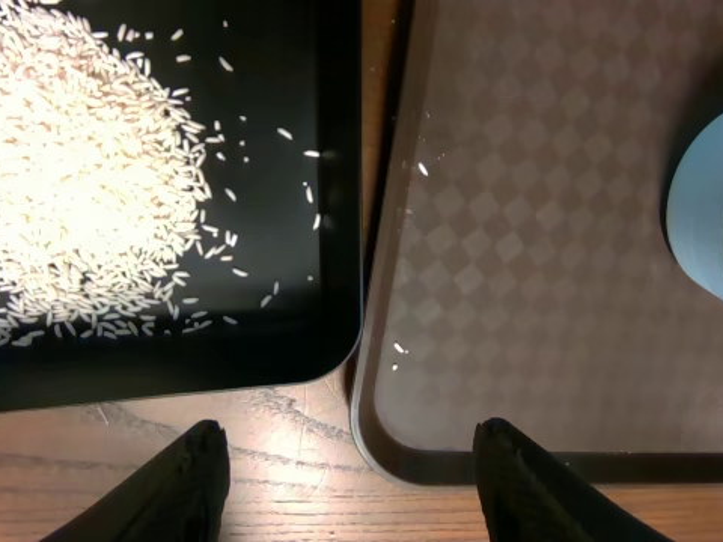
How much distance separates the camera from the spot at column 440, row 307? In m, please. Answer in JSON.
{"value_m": 0.239}
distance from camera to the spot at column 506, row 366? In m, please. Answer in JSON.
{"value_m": 0.256}
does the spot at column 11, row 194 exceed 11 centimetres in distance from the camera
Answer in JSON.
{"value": true}
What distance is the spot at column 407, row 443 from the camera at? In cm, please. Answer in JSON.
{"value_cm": 25.3}
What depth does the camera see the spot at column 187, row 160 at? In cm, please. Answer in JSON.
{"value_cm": 19.7}
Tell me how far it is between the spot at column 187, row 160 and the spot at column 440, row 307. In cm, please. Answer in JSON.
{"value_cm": 13.3}
